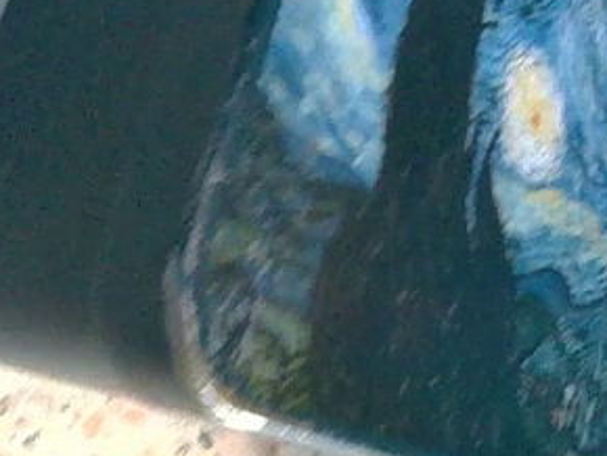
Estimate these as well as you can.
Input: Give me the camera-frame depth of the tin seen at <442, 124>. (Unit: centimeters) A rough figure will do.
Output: 11 centimetres
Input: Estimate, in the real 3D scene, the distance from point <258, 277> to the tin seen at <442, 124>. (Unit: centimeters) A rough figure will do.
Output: 4 centimetres
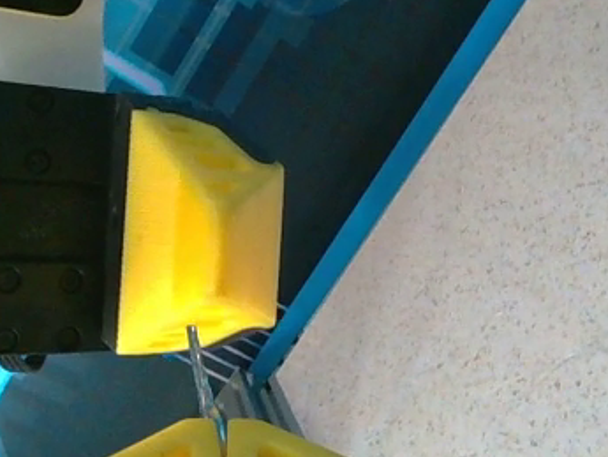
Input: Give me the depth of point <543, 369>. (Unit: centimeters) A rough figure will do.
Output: 45 centimetres
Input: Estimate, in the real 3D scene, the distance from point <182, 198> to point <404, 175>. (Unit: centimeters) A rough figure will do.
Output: 63 centimetres
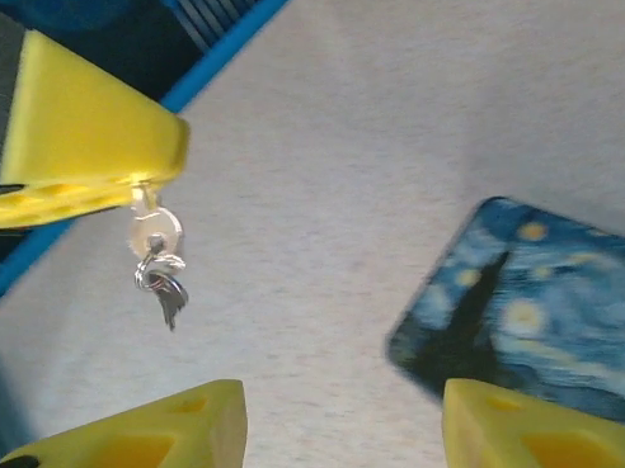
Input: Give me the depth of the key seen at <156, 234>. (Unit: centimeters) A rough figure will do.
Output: 13 centimetres
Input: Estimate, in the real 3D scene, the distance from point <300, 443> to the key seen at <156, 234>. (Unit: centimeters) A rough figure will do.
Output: 28 centimetres
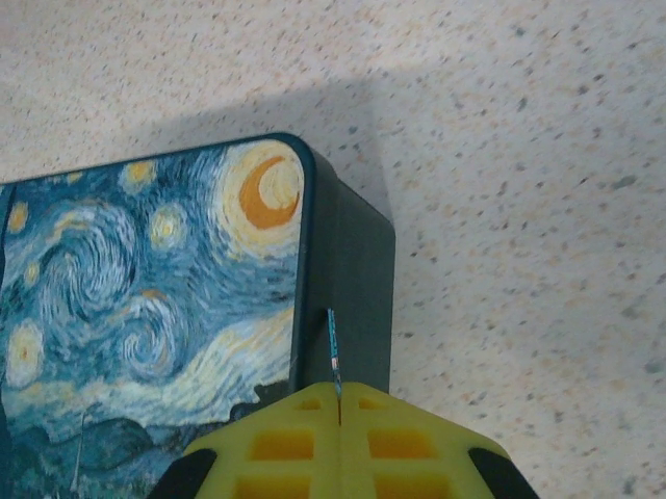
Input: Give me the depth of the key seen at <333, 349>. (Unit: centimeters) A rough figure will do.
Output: 10 centimetres
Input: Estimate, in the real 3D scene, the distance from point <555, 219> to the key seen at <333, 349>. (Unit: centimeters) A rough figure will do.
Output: 10 centimetres
